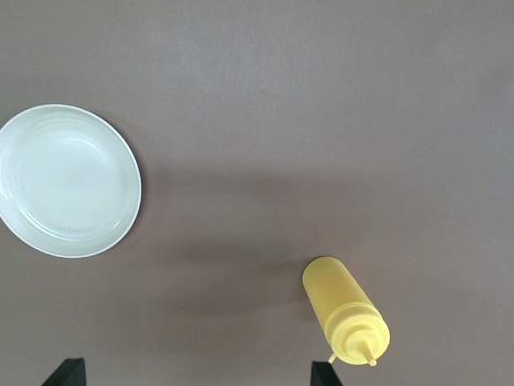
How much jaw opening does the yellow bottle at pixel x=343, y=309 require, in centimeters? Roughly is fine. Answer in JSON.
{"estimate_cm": 6}
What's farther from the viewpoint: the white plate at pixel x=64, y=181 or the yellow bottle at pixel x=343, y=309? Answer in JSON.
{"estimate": "white plate"}
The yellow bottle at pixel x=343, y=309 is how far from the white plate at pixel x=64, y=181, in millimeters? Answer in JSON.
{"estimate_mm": 384}
